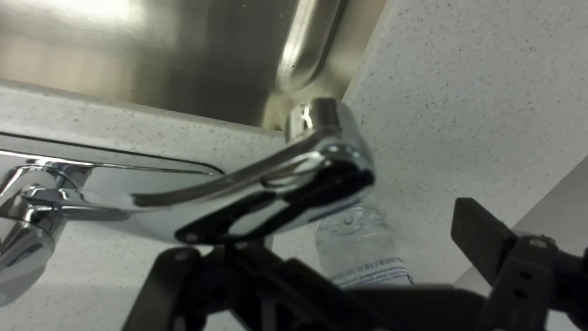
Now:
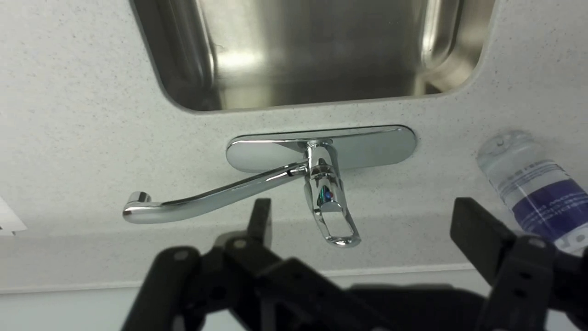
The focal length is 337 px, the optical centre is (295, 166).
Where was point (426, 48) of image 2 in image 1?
[287, 61]
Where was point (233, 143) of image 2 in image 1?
out of view
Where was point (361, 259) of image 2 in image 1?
out of view
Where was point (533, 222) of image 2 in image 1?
out of view
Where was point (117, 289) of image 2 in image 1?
out of view
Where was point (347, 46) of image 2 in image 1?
[174, 18]
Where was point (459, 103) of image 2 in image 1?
hidden
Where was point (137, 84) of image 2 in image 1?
out of view
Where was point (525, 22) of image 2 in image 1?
[414, 61]
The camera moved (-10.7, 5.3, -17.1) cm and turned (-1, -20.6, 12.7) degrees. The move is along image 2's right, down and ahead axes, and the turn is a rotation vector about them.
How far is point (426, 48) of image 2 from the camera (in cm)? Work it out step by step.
Match in image 1: (287, 61)
Lens distortion: small
With the camera's turn undone = (287, 61) rotated by (1, 20.6, -12.7) degrees = (386, 40)
Shift in x = 386 − 426 = -40 px
Pixels from centre = 386 − 295 = 91 px
Depth = (focal length × move right − pixels from centre × move ahead) / shift = (337 × (-10.7) − 91 × (-17.1)) / (-40) = (-3605.9 − (-1556.1)) / (-40) = -2049.8 / (-40) = 51.2 cm
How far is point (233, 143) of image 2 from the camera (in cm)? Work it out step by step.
Match in image 1: out of view, so can't triangulate
Depth by eye ≈ 44.8 cm
